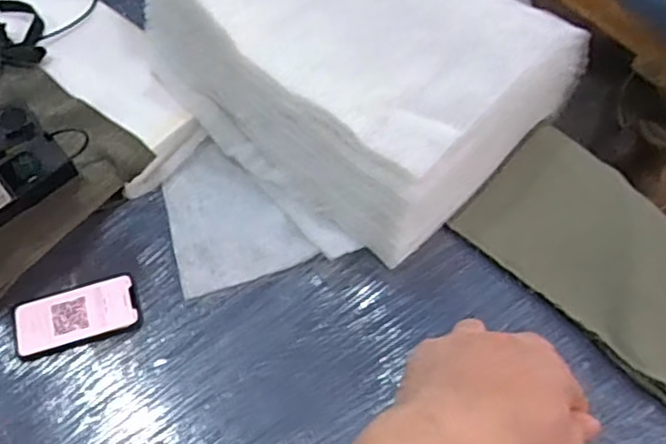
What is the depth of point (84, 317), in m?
0.834
